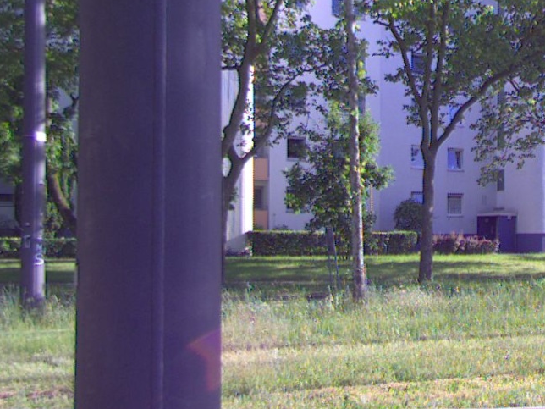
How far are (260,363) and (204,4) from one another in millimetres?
6524

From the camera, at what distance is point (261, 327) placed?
11.6m

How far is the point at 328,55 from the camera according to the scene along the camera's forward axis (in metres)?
26.7

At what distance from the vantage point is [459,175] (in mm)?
52017

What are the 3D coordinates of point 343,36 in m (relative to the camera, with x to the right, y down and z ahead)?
(1.29, -2.88, 15.14)

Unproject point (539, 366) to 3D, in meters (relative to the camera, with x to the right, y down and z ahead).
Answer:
(2.79, 1.65, 8.44)

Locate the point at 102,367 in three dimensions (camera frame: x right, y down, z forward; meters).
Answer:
(-1.46, 1.41, 8.03)

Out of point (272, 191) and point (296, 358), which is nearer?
point (296, 358)

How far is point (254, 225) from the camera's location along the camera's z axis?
41.8m

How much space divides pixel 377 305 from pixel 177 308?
3.47 metres

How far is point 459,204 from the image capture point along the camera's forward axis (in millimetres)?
52138

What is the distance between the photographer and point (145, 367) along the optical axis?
830cm

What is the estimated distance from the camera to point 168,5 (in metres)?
1.98

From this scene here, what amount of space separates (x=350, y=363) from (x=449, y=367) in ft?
3.26

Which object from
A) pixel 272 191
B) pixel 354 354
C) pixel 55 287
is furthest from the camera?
pixel 272 191

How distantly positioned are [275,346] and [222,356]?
3.58ft

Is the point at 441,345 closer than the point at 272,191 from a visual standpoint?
Yes

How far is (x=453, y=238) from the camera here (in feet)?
150

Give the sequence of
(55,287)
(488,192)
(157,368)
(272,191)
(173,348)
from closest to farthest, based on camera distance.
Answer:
(55,287) < (157,368) < (173,348) < (272,191) < (488,192)

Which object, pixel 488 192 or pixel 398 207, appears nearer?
pixel 398 207

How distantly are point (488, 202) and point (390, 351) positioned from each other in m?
45.8

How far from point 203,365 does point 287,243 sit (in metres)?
34.0

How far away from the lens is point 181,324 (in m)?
11.5
